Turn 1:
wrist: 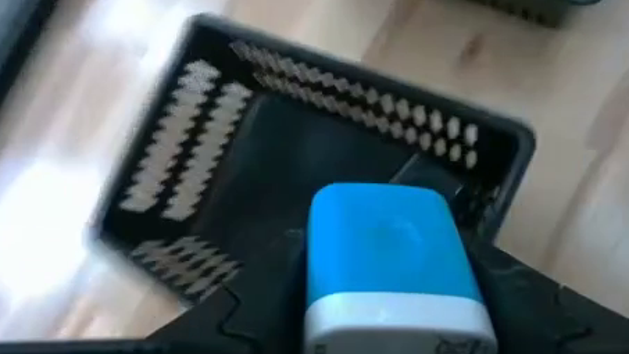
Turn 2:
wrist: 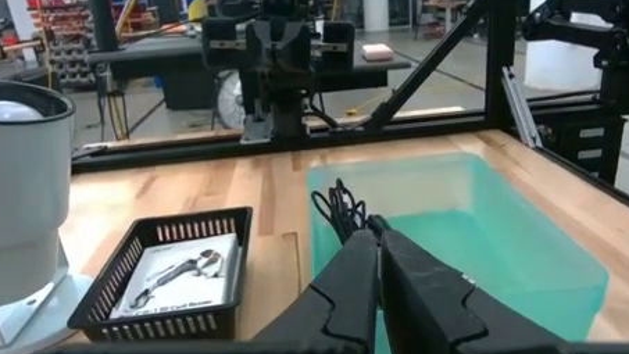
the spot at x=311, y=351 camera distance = 34 millimeters
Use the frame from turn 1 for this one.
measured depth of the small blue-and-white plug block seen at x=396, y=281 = 73 millimeters
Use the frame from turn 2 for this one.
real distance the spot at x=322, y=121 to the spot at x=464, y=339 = 746 millimeters
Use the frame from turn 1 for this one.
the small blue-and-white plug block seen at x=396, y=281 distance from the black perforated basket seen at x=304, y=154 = 202 millimeters
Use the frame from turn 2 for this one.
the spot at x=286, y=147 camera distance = 776 millimeters
